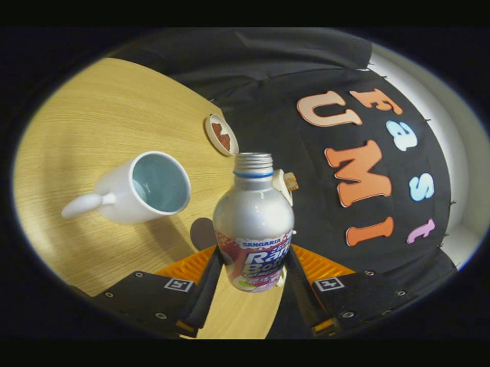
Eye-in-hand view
The white cup at x=143, y=187 lands on which side, left or right, if the image is flipped top-to-bottom?
a: right
b: left
Answer: b
To drag a cursor across this photo from the white cup at x=143, y=187 to the bottle at x=253, y=224, which way would you move the mouse, right or left?
a: right
b: left
Answer: a
If pixel size alone were used to judge real size, would that method underestimate or overestimate the bottle at x=253, y=224 relative to the white cup at x=143, y=187?
a: overestimate
b: underestimate
Answer: a
If the camera may only move in a straight line, which of the white cup at x=143, y=187 or the bottle at x=253, y=224 is the longer trip to bump?
a: the bottle
b: the white cup
Answer: b
